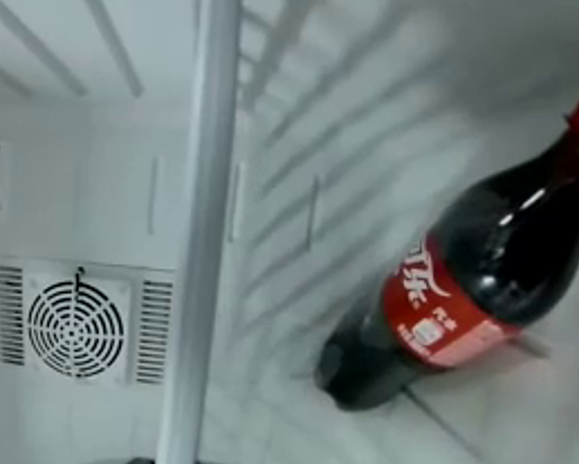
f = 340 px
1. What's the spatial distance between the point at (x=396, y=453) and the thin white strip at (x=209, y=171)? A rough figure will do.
About 24 cm apart.
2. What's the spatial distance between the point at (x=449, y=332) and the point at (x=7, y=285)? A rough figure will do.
About 29 cm apart.
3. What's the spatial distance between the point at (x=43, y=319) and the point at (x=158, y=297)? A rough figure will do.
About 10 cm apart.
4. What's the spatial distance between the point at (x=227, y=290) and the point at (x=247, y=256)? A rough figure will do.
About 3 cm apart.
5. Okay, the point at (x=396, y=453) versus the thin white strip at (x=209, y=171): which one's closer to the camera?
The thin white strip at (x=209, y=171) sits closer.
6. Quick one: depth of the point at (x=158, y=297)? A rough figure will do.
Estimated at 24 cm.
